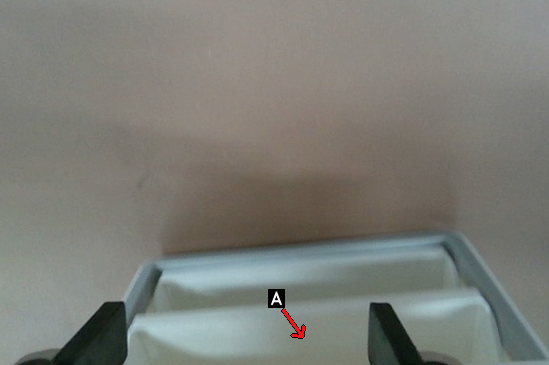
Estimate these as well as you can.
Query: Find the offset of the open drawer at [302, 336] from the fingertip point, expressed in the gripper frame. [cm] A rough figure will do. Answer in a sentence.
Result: 3 cm right, 7 cm down and 13 cm forward to get there.
